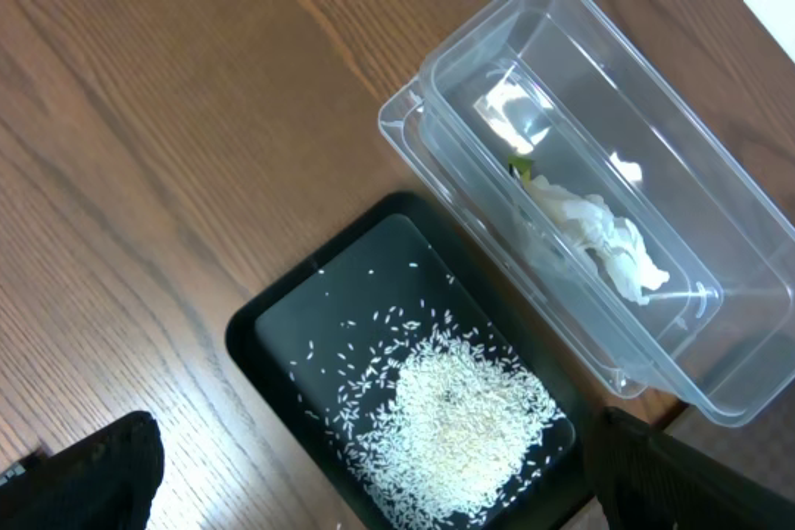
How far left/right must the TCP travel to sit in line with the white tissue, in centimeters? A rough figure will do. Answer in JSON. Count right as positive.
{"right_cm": 17}
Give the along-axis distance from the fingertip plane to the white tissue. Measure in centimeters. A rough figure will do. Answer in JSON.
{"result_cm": 26}
